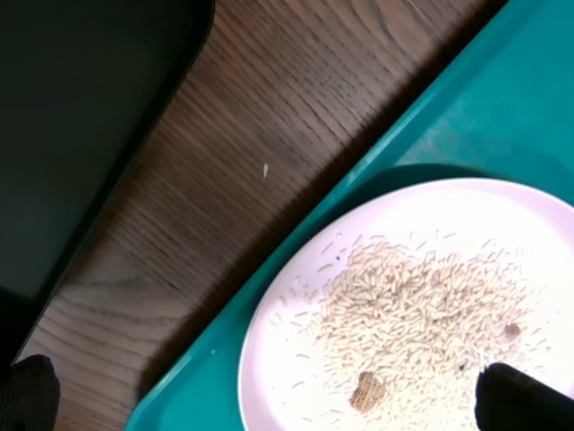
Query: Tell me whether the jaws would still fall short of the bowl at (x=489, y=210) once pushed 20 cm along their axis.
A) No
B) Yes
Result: A
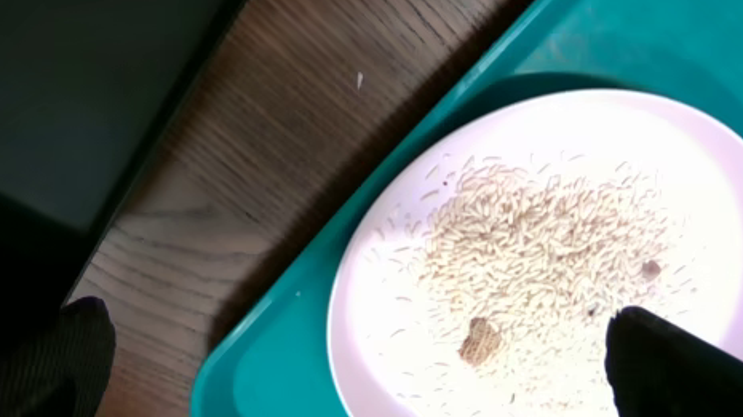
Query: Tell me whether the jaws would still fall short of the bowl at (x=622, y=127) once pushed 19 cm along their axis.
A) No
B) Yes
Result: A
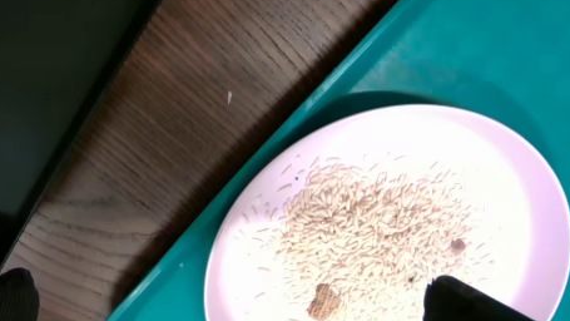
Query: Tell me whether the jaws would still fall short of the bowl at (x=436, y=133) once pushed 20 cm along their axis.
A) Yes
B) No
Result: B
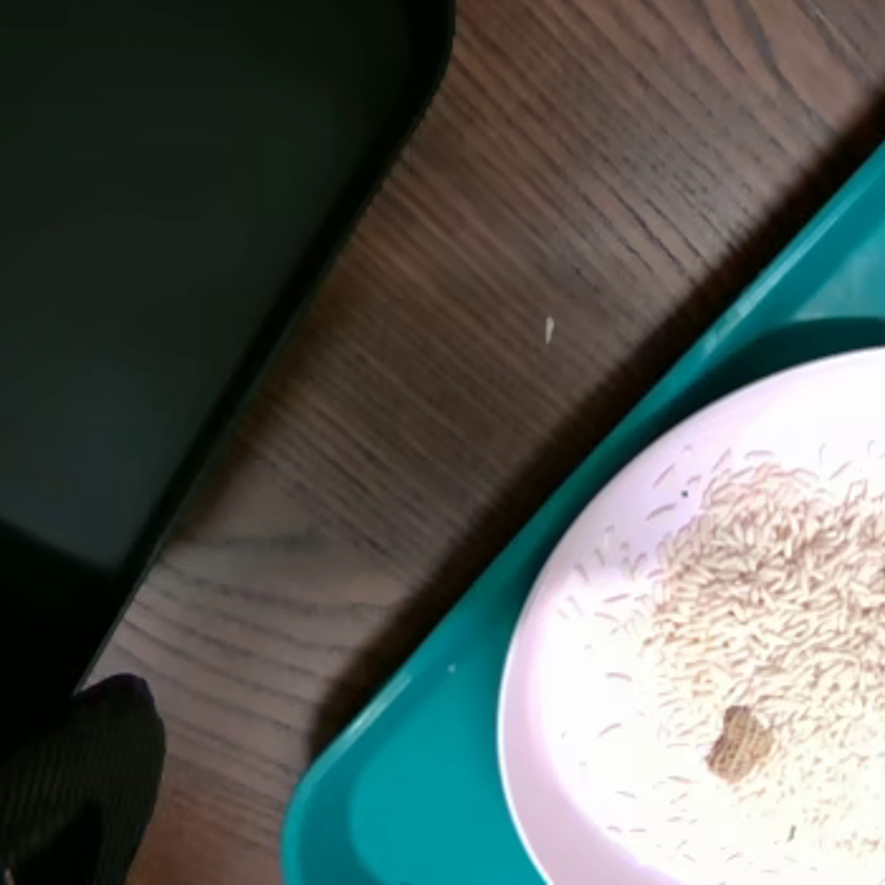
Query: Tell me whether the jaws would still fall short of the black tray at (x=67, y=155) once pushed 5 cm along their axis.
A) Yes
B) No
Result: A
